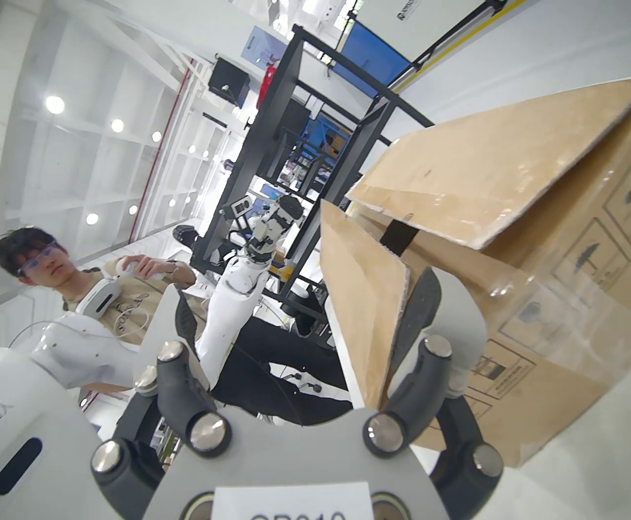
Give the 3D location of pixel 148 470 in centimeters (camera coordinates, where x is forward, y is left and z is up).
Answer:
(6.4, 4.5, -5.9)

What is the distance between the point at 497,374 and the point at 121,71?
523.2cm

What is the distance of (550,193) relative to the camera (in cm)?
12.0

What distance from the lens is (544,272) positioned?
11.8 centimetres

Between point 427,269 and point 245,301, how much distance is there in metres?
0.559

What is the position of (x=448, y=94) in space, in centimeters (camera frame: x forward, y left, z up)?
(197.7, -125.3, 149.3)

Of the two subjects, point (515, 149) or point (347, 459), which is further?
point (515, 149)

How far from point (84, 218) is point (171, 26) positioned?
10.736 ft

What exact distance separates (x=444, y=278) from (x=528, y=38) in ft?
7.607

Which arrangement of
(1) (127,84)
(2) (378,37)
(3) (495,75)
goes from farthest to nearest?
1. (1) (127,84)
2. (2) (378,37)
3. (3) (495,75)

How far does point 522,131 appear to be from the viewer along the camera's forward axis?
14.2 centimetres

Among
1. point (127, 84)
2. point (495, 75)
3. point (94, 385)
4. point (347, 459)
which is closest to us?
point (347, 459)

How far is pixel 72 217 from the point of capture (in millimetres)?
3656

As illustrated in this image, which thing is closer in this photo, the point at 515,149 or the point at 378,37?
the point at 515,149

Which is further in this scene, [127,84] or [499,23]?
[127,84]

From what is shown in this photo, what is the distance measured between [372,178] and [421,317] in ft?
1.006

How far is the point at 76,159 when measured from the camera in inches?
131.85

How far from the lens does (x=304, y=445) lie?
2.18 inches

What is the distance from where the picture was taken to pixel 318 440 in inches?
2.22

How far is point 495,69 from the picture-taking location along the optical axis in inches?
58.63

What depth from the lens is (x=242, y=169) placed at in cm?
79.1

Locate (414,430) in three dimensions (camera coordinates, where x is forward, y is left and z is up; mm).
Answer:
(60, -27, -43)

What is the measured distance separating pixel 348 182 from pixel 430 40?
3.159m
